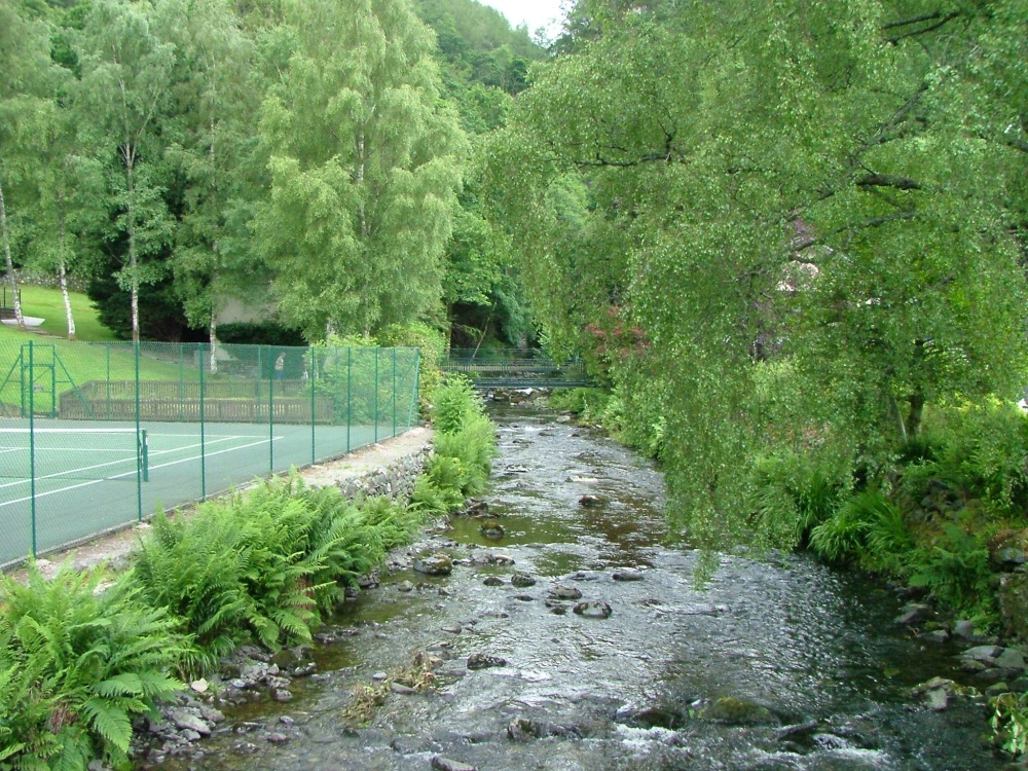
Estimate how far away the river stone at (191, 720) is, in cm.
745.3
